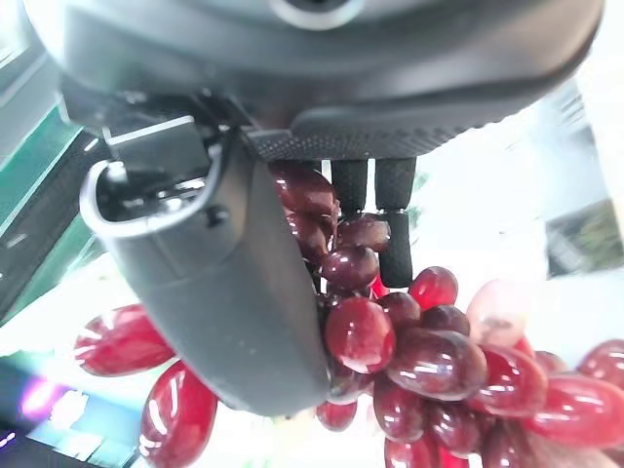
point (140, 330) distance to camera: 0.098 meters
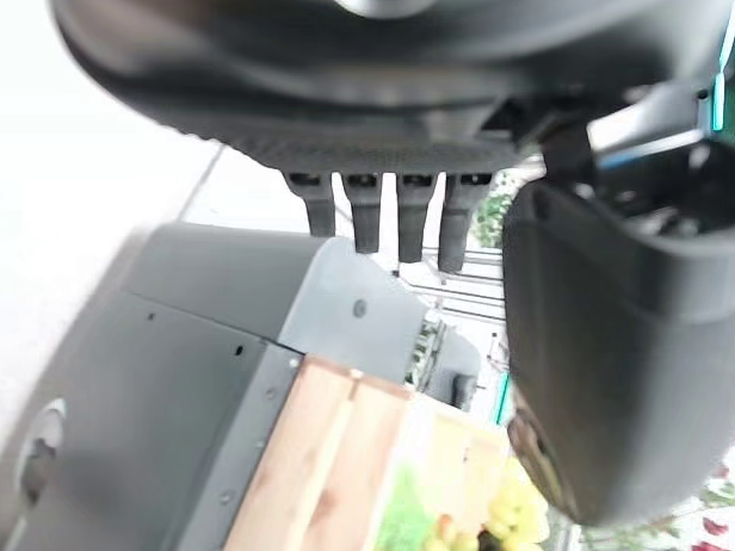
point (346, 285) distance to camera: 0.421 meters
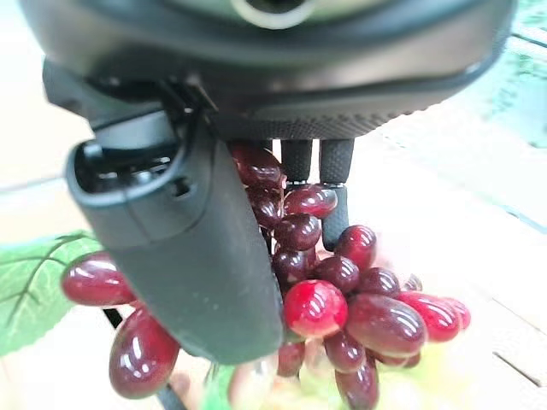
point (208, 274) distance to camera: 0.065 meters
